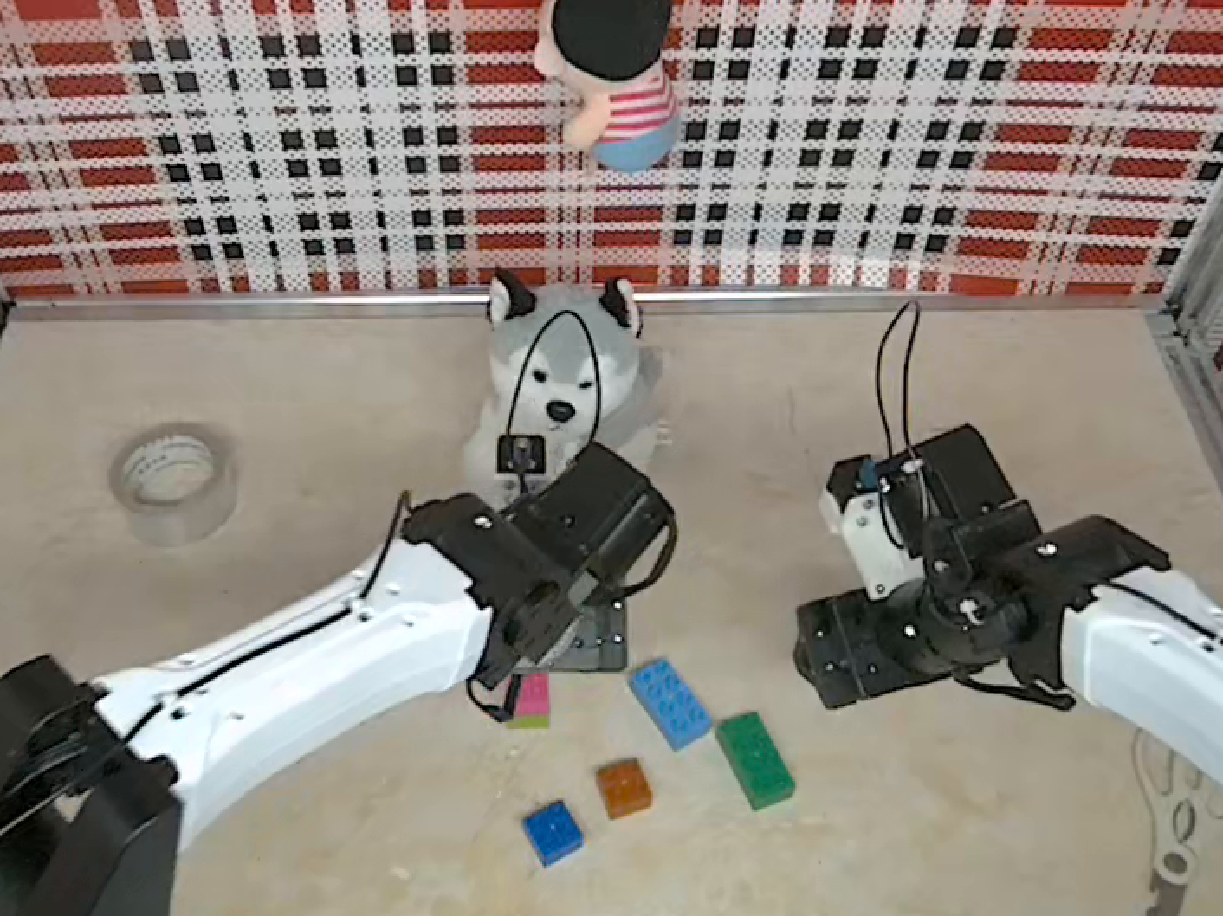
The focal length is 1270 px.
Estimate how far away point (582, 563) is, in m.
0.671
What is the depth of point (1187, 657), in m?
0.553
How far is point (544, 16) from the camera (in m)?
0.945
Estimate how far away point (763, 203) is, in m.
1.224
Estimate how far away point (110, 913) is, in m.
0.452
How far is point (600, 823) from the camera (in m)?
0.908
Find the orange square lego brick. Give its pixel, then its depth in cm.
(622, 788), 91.1 cm
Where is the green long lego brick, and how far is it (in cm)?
(749, 743), 93.6 cm
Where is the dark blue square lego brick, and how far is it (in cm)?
(555, 833), 89.1 cm
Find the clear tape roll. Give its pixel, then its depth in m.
(179, 487), 1.093 m
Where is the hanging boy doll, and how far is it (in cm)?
(605, 32), 94.9 cm
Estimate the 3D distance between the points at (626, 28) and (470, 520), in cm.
47.7
